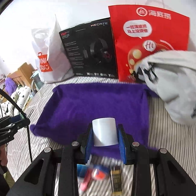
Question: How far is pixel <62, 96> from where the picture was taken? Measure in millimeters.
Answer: about 351 millimeters

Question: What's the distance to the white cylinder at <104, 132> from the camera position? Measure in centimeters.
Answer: about 10 centimeters

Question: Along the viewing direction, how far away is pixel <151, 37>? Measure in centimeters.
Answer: about 17 centimeters

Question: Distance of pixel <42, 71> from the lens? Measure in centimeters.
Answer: about 38 centimeters

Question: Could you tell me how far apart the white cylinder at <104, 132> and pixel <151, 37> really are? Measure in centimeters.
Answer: about 25 centimeters

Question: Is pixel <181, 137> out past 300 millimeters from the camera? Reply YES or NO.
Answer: NO

